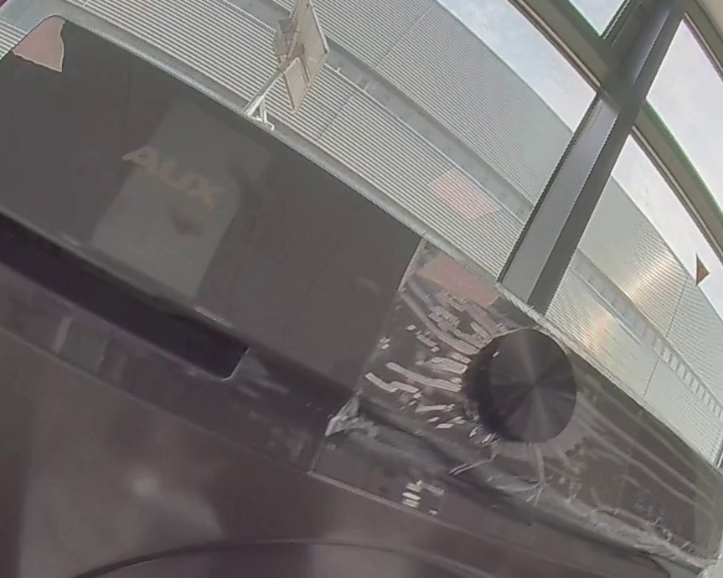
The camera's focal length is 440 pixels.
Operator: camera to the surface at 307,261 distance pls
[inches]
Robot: The camera is 7.4 in from the surface at 307,261.
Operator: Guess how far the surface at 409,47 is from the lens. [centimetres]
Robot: Approximately 115.3 cm.
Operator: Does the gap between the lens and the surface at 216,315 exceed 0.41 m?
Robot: no
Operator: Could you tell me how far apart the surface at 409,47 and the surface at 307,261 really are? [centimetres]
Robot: About 116.3 cm.
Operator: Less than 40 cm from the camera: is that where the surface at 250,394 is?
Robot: yes
